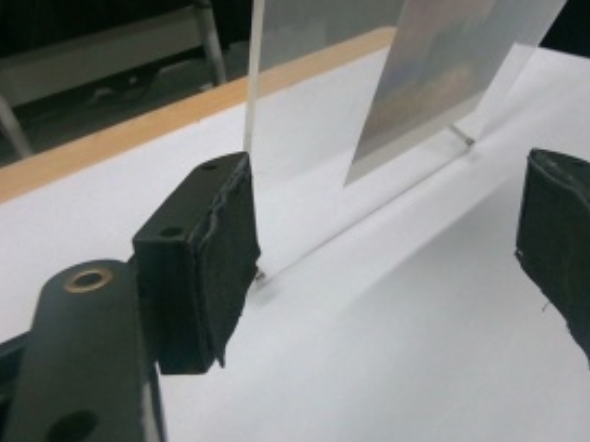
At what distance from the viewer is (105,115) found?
2.047 meters

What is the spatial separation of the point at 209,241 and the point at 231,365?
187 mm

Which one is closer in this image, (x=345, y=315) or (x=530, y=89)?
(x=345, y=315)

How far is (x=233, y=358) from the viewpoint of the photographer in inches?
10.07

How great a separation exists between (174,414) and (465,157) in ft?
0.953

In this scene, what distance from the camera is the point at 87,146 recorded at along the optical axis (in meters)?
0.501

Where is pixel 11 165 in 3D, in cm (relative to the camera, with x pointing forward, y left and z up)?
(48.3, 26.8, 5.4)

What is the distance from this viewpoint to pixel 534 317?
25.0 centimetres

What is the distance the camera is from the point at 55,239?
0.352 m

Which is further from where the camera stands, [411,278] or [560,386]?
[411,278]

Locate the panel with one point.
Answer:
(332, 76)

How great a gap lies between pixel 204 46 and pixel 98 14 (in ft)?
1.262

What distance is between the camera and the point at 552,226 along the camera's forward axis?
90mm

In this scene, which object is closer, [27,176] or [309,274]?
[309,274]

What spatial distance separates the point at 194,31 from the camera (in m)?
1.883

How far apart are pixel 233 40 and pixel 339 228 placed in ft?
7.163

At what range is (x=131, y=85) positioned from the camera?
2.118 meters

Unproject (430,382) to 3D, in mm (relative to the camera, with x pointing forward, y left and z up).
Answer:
(229, -68, -80)
